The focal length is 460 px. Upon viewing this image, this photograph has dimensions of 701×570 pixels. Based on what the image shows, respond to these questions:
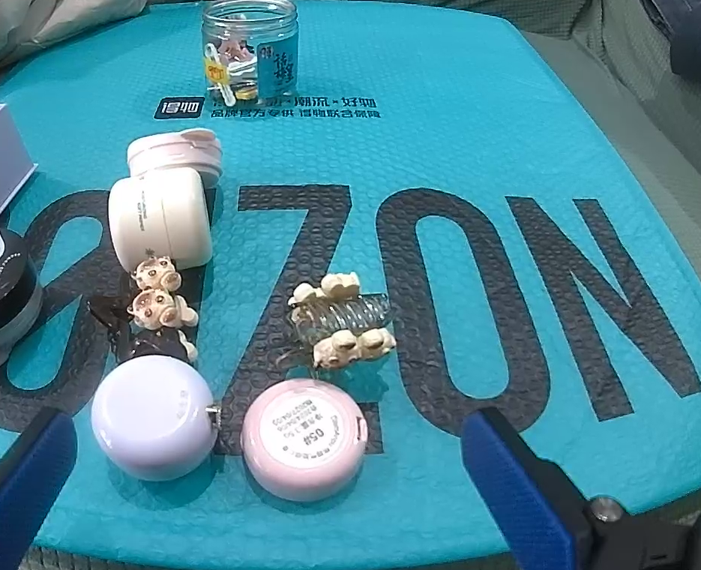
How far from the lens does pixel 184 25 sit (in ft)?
1.515

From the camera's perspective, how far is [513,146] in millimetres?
353

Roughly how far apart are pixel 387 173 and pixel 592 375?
0.185 meters

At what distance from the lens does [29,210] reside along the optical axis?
25.3 cm

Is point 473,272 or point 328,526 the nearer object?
point 328,526

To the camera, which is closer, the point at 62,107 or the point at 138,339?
the point at 138,339

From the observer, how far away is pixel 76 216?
0.255 meters

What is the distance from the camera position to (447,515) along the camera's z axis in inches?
6.82

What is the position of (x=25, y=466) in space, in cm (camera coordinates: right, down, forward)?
(-6.5, 3.9, 7.2)

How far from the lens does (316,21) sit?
1.564 feet

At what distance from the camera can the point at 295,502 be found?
17.1 cm

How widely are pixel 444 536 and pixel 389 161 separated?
242 millimetres

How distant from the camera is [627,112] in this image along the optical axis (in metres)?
0.491

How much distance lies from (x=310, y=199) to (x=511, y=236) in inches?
5.21

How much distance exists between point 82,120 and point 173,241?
216mm

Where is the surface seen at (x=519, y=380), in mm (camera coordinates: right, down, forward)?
(87, 48, 220)

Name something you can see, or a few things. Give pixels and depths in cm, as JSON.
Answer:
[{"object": "pink round case", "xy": [302, 439], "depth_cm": 16.7}, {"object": "pink lid", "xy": [172, 153], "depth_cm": 22.7}, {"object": "white round case", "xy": [152, 417], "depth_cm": 15.1}, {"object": "teal OZON mailer", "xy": [497, 116], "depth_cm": 37.8}]

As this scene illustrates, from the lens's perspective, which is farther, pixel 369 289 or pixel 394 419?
pixel 369 289
